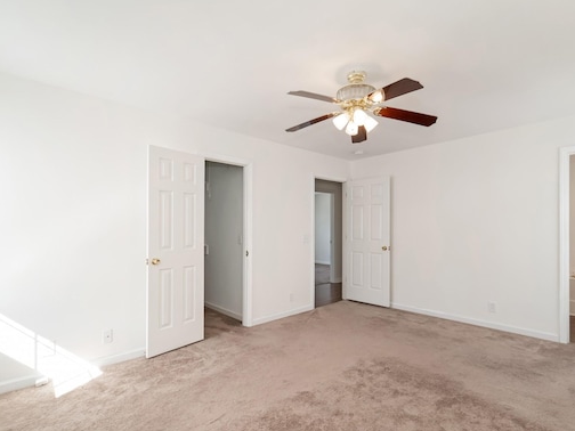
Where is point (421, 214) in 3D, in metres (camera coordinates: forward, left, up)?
(4.56, -2.04, 0.00)

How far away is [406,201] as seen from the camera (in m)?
4.74

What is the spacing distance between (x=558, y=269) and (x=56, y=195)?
5.16 meters

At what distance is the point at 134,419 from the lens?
7.11ft

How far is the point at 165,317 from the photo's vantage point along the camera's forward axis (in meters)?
3.31

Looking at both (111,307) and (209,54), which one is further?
(111,307)

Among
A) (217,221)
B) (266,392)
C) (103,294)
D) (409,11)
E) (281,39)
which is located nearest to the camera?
(409,11)

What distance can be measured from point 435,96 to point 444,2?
4.06ft

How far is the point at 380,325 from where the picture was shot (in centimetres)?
399

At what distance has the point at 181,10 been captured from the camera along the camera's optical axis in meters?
1.80

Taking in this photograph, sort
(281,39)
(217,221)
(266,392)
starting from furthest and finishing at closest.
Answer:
(217,221) > (266,392) > (281,39)

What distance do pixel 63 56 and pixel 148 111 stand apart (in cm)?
102

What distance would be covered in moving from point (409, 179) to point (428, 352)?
8.55ft

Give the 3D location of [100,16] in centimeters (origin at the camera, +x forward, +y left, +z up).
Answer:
(189, 106, 114)

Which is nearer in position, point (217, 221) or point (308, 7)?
point (308, 7)

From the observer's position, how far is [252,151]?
4.19 metres

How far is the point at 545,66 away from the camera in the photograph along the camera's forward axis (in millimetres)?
2215

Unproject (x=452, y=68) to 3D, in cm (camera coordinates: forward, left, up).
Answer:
(227, -124, 109)

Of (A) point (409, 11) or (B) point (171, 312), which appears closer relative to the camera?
(A) point (409, 11)

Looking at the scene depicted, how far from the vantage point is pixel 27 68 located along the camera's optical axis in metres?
2.56

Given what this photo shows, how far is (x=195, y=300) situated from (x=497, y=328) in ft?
12.2

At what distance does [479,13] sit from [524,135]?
2.61m

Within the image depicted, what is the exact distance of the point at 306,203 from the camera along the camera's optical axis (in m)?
4.83
